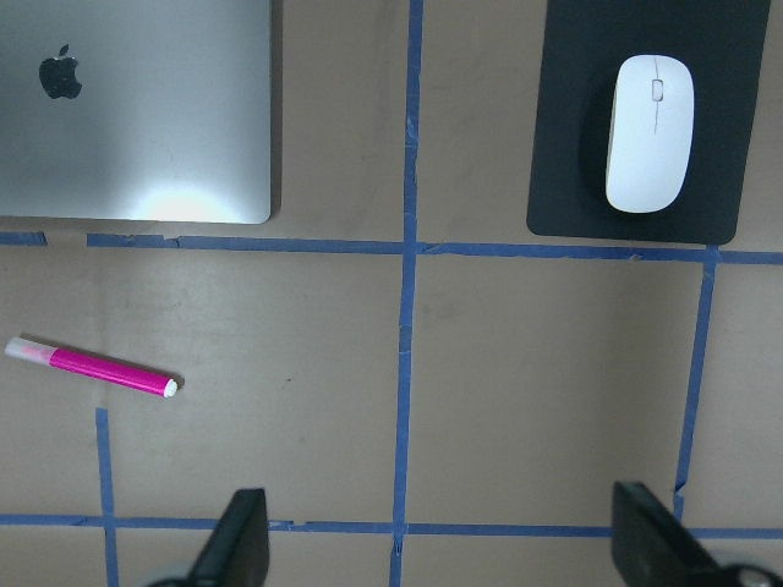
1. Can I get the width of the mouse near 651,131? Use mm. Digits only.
60
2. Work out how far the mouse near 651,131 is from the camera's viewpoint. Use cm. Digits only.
40.7
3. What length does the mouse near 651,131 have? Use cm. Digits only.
11.1
